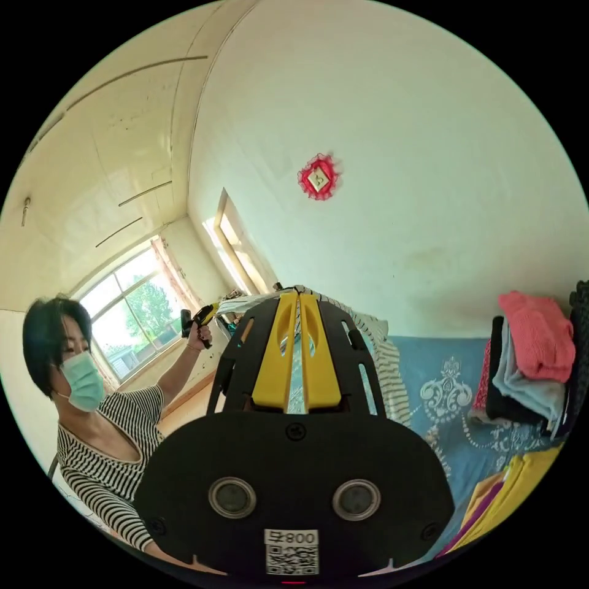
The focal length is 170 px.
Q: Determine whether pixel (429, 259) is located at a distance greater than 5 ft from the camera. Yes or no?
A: no
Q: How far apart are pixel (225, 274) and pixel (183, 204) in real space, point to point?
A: Taking depth into account, pixel (225, 274) and pixel (183, 204) are 5.9 ft apart.
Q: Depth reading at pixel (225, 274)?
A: The camera sees pixel (225, 274) at a depth of 11.2 ft.
